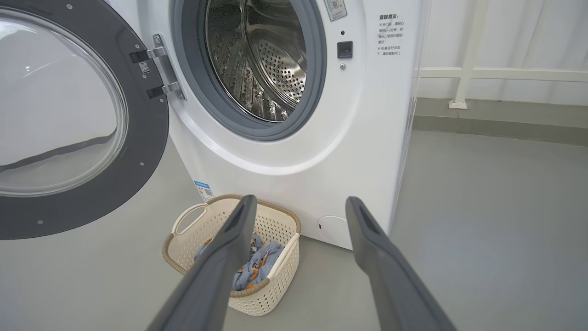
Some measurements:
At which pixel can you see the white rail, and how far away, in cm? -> <482, 73>, 87.8 centimetres
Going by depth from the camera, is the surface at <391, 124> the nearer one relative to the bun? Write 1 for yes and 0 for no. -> Not in frame.
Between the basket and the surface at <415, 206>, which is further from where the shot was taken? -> The surface at <415, 206>.
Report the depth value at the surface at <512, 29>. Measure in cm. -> 78.8 centimetres.
